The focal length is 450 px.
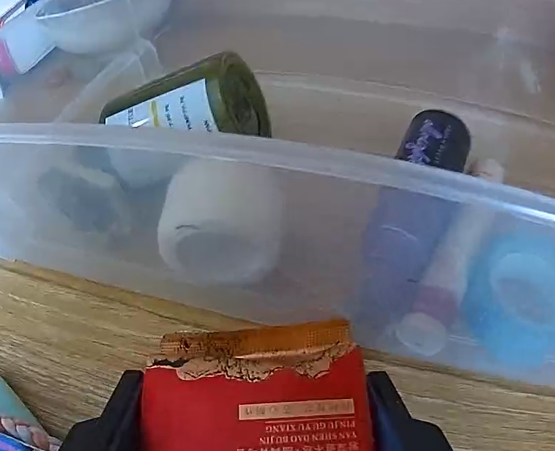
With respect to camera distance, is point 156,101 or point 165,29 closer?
point 156,101

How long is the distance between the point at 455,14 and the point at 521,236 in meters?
0.155

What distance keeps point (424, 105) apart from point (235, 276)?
0.496 feet

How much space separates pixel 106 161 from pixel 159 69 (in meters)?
0.181

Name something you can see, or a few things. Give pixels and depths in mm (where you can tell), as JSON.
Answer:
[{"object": "purple tube", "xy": [415, 196], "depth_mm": 79}, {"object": "green bottle", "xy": [187, 101], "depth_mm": 139}, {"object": "blue tape ring", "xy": [525, 299]}, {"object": "white roll", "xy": [216, 225], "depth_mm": 107}]

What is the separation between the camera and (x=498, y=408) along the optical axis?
11.7cm

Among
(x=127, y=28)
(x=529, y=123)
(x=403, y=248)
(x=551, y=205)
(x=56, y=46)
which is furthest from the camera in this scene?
(x=127, y=28)

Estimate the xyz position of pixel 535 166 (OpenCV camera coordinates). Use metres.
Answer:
(0.122, -0.030, 0.187)

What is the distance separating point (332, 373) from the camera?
3.98 inches

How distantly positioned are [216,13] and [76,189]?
15.6cm

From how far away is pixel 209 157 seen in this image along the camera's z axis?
0.087 metres

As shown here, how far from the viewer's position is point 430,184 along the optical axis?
77 mm

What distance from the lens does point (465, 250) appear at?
0.284 feet

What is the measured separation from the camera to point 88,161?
0.098 metres

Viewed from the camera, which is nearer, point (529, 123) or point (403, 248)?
point (403, 248)

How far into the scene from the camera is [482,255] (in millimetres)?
86

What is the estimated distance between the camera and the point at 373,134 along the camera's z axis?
0.205 meters

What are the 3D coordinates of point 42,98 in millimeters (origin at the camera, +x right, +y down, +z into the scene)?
(-107, -61, 183)
